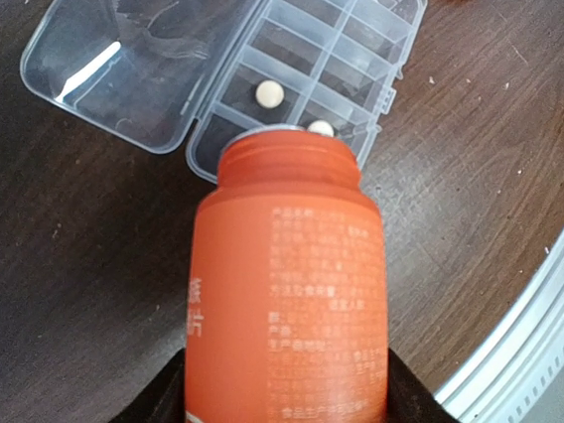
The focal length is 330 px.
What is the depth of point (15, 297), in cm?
11.9
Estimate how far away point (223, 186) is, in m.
0.085
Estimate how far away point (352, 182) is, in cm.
8.6
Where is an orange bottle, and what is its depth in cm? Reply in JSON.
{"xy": [288, 343], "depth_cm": 6.0}
